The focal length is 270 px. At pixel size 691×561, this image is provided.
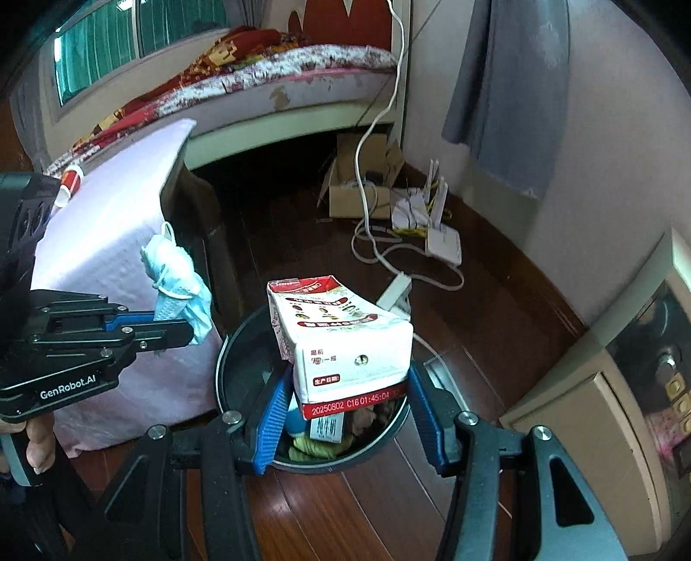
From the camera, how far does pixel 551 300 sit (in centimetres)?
58.9

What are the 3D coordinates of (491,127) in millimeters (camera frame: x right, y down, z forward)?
(296, -353, 406)

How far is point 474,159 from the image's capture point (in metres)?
0.525

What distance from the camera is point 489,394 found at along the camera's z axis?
1.646 feet

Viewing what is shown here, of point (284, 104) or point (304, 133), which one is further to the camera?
point (304, 133)

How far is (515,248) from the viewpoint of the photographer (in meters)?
0.669

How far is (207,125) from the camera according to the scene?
22.08 inches

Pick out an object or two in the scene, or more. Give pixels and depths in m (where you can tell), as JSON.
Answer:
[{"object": "round black trash bin", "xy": [235, 353], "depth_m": 0.328}, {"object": "white router", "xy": [442, 240], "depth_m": 0.731}, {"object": "white-and-red milk carton", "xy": [340, 340], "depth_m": 0.097}, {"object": "brown cardboard box", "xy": [346, 202], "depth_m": 0.807}, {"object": "pale pink cloth", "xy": [112, 241]}, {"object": "dark wooden floor", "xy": [345, 508], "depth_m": 0.373}]

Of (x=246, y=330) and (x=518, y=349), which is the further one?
(x=518, y=349)

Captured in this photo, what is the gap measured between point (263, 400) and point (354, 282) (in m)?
0.616

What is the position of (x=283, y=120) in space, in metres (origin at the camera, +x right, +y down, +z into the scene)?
(-0.201, -0.548, 0.672)

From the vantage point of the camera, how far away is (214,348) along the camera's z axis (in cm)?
33.9

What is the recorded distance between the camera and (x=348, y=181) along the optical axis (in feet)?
3.136

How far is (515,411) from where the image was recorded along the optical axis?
1.322ft

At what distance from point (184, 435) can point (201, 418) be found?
1.693ft

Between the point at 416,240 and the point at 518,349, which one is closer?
the point at 518,349

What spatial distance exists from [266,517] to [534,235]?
92.3 cm

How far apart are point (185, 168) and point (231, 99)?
0.780ft
